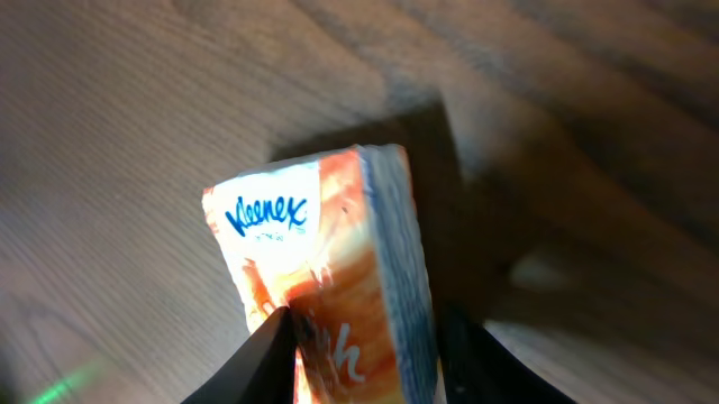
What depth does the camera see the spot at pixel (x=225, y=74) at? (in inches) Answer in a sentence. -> The camera sees the spot at pixel (x=225, y=74) at a depth of 4.6 inches.
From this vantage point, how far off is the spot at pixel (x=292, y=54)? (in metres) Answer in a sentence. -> The spot at pixel (x=292, y=54) is at a depth of 0.104 metres.
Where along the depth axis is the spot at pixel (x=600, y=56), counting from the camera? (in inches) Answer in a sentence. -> Seen from the camera, the spot at pixel (x=600, y=56) lies at a depth of 2.9 inches.
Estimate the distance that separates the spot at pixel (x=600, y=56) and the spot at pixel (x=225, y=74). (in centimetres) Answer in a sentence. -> A string stretched from the spot at pixel (x=600, y=56) to the spot at pixel (x=225, y=74) would measure 10.2 centimetres.
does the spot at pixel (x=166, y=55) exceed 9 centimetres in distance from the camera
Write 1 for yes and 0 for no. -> 1
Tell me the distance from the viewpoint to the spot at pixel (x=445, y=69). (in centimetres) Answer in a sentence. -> The spot at pixel (x=445, y=69) lies at roughly 8.8 centimetres from the camera.
